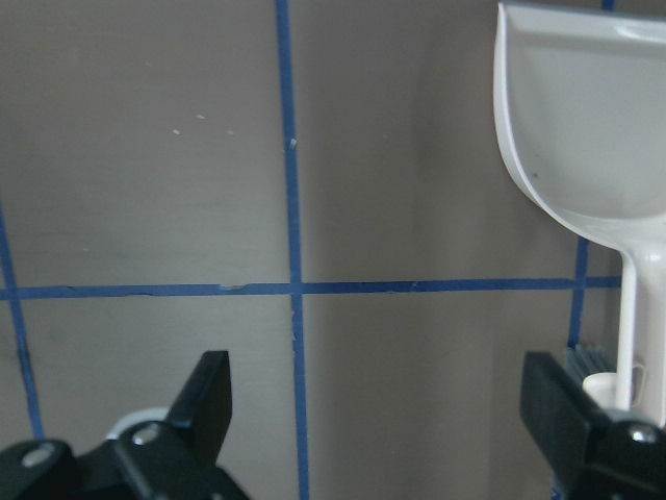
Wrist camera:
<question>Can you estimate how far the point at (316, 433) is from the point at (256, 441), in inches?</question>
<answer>Approximately 2.1 in.</answer>
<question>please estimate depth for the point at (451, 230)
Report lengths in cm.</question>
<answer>Approximately 39.1 cm.</answer>
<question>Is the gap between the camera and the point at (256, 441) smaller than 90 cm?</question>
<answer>Yes.</answer>
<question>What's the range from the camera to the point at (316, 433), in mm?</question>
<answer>Approximately 418 mm.</answer>
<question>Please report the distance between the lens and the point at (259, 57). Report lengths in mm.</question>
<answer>Approximately 351 mm.</answer>
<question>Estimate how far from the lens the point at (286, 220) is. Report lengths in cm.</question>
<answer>Approximately 37.9 cm.</answer>
